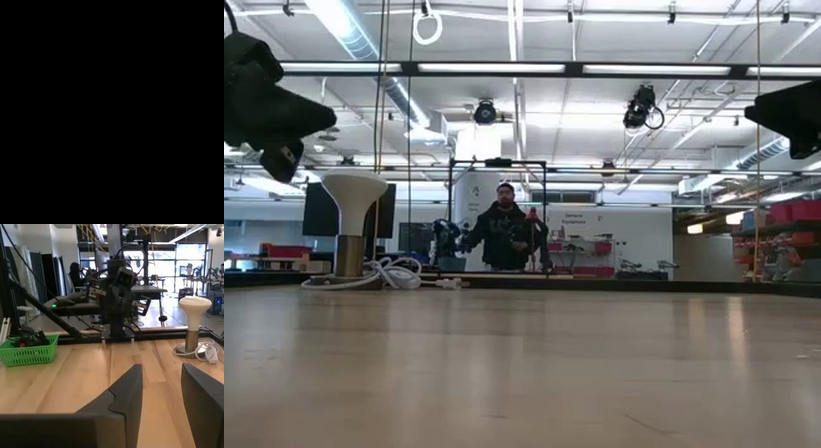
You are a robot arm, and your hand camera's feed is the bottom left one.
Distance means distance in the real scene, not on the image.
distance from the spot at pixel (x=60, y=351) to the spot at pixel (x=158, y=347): 33.3 centimetres
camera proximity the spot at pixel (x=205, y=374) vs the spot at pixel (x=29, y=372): The spot at pixel (x=205, y=374)
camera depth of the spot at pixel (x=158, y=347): 68.3 centimetres
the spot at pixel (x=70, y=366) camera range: 59.5 centimetres
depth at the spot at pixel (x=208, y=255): 448.3 centimetres
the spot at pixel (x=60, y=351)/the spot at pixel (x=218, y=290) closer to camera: The spot at pixel (x=60, y=351)
